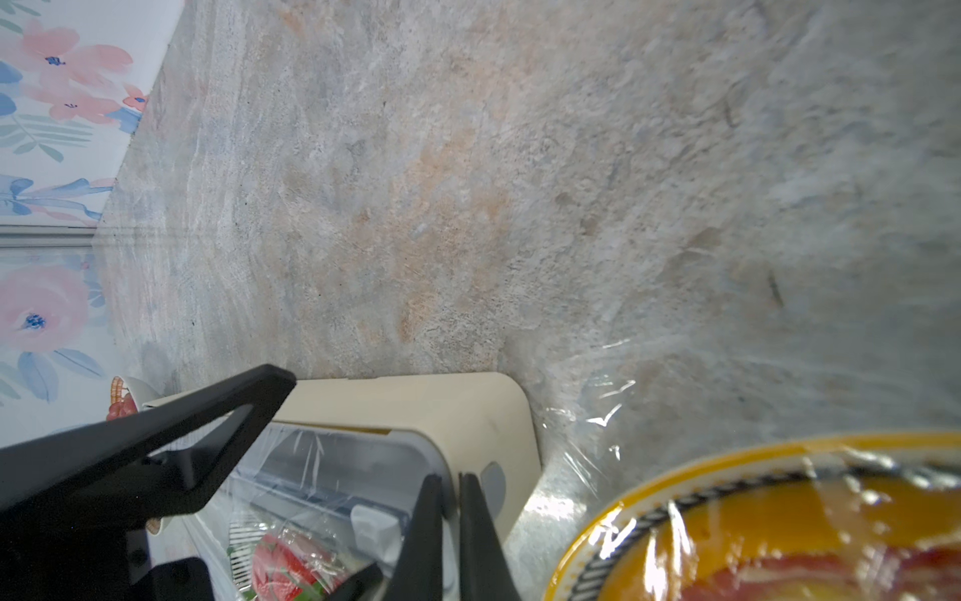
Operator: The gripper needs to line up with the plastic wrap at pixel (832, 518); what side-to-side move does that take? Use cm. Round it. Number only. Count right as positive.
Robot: 9
